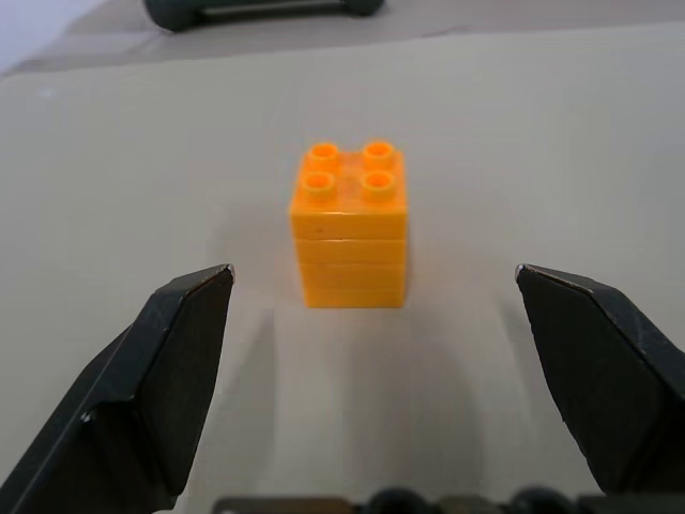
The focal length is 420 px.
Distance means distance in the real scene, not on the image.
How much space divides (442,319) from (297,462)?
0.203 ft

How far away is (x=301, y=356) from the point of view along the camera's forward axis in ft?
0.429

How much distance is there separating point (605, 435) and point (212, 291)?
0.077m

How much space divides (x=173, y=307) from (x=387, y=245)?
6.5 cm

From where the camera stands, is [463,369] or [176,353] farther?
[463,369]

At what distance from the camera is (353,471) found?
10.4 centimetres

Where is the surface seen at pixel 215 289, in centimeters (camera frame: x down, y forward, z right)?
(0.7, 9.0, -2.7)

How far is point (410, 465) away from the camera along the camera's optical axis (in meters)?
0.104

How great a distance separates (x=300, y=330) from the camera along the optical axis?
0.453 ft

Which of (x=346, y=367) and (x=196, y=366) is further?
(x=346, y=367)

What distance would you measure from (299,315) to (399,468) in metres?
0.059

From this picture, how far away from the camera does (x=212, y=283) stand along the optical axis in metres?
0.088

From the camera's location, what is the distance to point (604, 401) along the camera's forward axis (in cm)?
7.0

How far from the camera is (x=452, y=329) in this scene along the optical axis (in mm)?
133

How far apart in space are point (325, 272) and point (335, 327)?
0.069ft

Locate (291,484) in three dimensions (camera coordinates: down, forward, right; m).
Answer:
(0.055, 0.102, -0.013)

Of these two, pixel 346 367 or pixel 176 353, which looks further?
pixel 346 367

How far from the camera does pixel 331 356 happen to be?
13.0 cm

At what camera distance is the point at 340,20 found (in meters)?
0.384

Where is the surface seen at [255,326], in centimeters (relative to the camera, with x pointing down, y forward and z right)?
(2.2, 14.1, -2.9)

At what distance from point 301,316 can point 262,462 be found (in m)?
0.049
